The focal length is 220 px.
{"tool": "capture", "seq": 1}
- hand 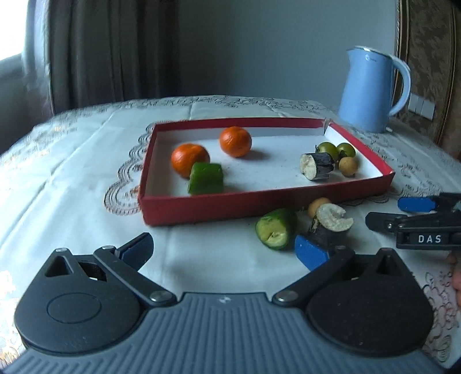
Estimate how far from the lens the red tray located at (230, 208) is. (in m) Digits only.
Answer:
0.186
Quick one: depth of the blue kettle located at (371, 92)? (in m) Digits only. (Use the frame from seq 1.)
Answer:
0.424
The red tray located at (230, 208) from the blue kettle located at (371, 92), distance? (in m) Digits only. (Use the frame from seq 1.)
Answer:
0.515
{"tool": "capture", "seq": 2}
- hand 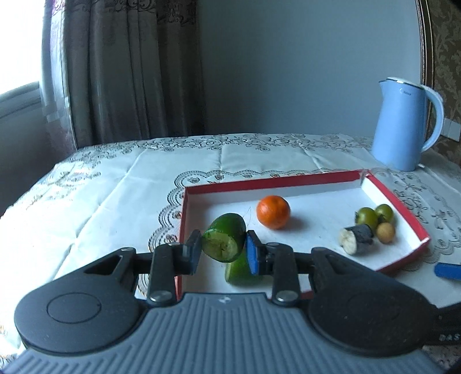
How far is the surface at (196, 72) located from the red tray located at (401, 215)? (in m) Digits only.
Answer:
1.239
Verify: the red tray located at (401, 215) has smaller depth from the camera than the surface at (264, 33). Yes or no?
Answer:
yes
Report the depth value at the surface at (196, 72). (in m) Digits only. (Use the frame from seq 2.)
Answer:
1.156
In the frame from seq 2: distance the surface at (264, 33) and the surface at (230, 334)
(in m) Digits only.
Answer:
1.272
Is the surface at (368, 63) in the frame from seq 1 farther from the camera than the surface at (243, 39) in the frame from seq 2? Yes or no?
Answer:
no
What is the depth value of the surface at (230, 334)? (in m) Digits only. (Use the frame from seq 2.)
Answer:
0.045
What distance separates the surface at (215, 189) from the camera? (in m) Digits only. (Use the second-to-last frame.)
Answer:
0.211
